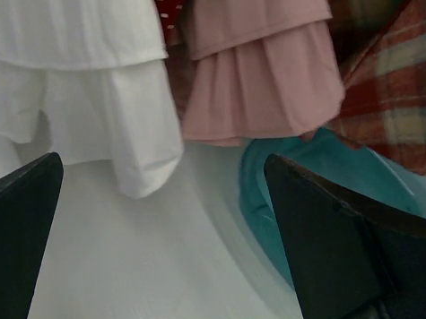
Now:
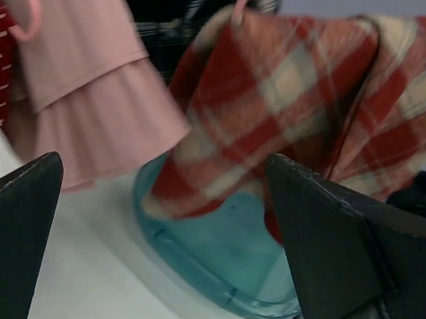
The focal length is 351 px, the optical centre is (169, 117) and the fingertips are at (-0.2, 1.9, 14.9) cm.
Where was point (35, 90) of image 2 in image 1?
[200, 36]
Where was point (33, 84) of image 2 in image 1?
[199, 30]
